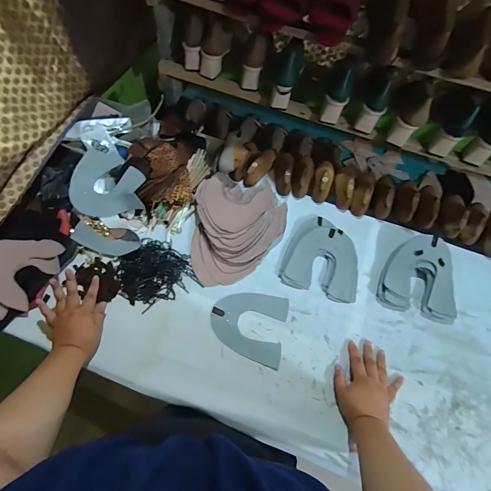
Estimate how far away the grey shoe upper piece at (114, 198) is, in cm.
76.8
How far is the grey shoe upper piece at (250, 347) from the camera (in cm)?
67.8
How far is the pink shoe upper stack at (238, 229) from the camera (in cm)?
75.4
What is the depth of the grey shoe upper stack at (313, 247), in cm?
74.2
